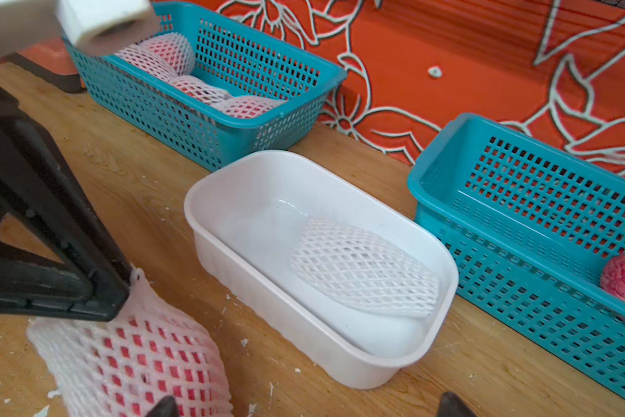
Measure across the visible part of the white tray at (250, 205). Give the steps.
Physical size ≈ 16.7 cm
Edges: (266, 321), (370, 195)
Apparent size = √((370 - 266)² + (321 - 195)²) = 163 px
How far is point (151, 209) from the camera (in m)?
0.397
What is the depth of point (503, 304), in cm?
35.4
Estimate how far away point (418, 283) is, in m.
0.314
